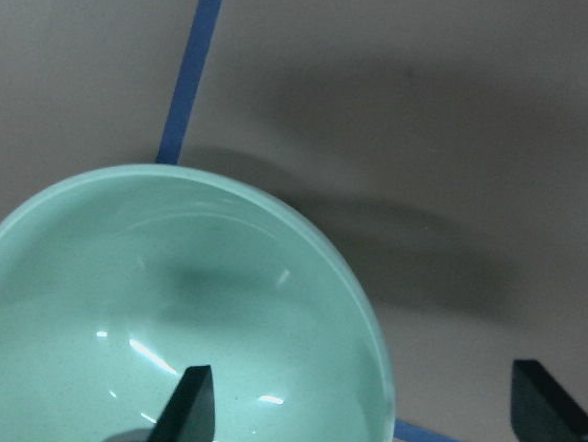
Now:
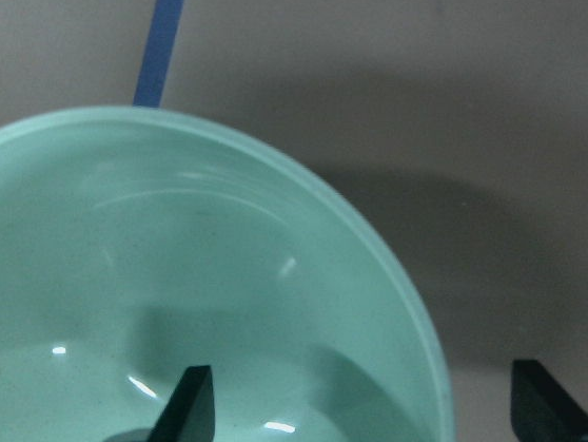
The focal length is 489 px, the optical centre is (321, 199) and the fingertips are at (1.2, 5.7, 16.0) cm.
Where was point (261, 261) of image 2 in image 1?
[262, 268]
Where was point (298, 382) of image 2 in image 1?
[288, 365]
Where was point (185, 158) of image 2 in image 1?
[202, 195]
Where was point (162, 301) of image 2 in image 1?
[183, 292]
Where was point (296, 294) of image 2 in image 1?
[289, 296]
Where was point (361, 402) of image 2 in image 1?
[335, 385]
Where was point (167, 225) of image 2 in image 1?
[187, 236]
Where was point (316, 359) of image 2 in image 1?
[303, 348]
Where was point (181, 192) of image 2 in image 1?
[199, 215]
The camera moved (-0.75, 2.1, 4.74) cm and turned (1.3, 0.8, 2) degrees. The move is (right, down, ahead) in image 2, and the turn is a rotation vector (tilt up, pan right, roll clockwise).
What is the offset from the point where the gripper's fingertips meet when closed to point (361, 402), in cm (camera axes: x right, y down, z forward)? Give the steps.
Same point in image 1: (335, 385)
Lens distortion: small
Without the rotation = (335, 385) rotated by (-1.3, -0.8, -2) degrees = (335, 397)
Shift in x = 335 - 361 = -26 px
Pixels from centre = 335 - 321 = 14 px
Depth = (focal length · move right - pixels from centre · move ahead) / shift = (489 · (-0.75) - 14 · 4.74) / (-26) = (-366.75 - 66.36) / (-26) = -433.11 / (-26) = 16.7 cm
Right of the camera = (x - centre x) · depth / focal length = (361 - 321) · 16.7 / 489 = 1.4 cm
Down from the camera = (y - centre y) · depth / focal length = (402 - 199) · 16.7 / 489 = 6.9 cm
From the fingertips = (right, down, depth) - fingertips = (1.4, 6.9, 16.7) - (1.2, 5.7, 16.0) = (0.2, 1.2, 0.7) cm
Between the fingers? maybe
